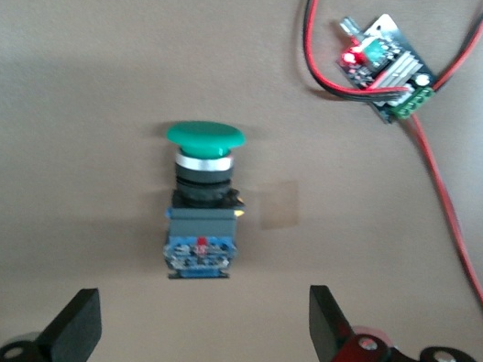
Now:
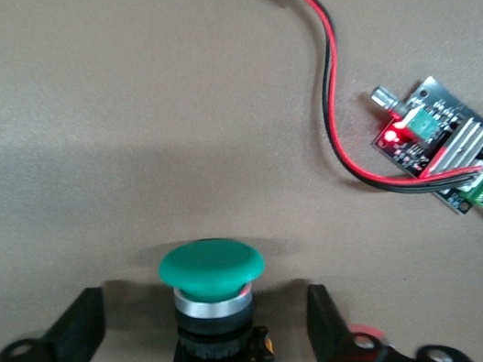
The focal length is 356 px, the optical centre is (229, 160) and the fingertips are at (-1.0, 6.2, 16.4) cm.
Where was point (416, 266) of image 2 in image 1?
[350, 158]
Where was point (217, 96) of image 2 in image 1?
[220, 5]
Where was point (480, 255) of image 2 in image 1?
[394, 155]
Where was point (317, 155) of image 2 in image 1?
[292, 65]
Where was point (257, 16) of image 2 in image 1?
out of view
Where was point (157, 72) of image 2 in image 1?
out of view
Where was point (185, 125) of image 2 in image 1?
[191, 27]
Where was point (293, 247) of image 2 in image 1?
[264, 134]
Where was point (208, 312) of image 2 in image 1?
[201, 166]
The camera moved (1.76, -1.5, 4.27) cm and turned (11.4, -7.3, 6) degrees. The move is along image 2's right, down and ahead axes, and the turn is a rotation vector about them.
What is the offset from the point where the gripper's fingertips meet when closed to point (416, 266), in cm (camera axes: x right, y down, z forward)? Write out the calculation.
Same point in image 1: (350, 158)
Lens distortion: small
Corrected for the turn = (350, 158) rotated by (-11.4, 7.3, -6) degrees = (409, 215)
Disparity in y = 215 − 266 = -51 px
Pixels from centre = 215 − 160 = 55 px
Depth = (focal length × move down − pixels from centre × move ahead) / disparity = (356 × (-1.5) − 55 × 4.27) / (-51) = (-534 − 234.85) / (-51) = -768.85 / (-51) = 15.1 cm
Right of the camera = (x − centre x) × depth / focal length = (416 − 229) × 15.1 / 356 = 7.9 cm
Down from the camera = (y − centre y) × depth / focal length = (266 − 160) × 15.1 / 356 = 4.5 cm
Offset = (right, down, depth) − fingertips = (7.9, 4.5, 15.1) − (-1.0, 6.2, 16.4) = (8.9, -1.7, -1.3) cm
Is that point where the fingertips would close? no
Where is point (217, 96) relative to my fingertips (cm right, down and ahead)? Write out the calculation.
Same point in image 1: (220, 5)
Lens distortion: small
Corrected for the turn = (220, 5) rotated by (-11.4, 7.3, -6) degrees = (253, 83)
Disparity in x = 253 − 217 = 36 px
Pixels from centre = 253 − 229 = 24 px
Depth = (focal length × move right − pixels from centre × move ahead) / disparity = (356 × 1.76 − 24 × 4.27) / 36 = (626.56 − 102.48) / 36 = 524.08 / 36 = 14.6 cm
Right of the camera = (x − centre x) × depth / focal length = (217 − 229) × 14.6 / 356 = -0.5 cm
Down from the camera = (y − centre y) × depth / focal length = (96 − 160) × 14.6 / 356 = -2.6 cm
Offset = (right, down, depth) − fingertips = (-0.5, -2.6, 14.6) − (-1.0, 6.2, 16.4) = (0.5, -8.8, -1.8) cm
Is that point where the fingertips would close? no
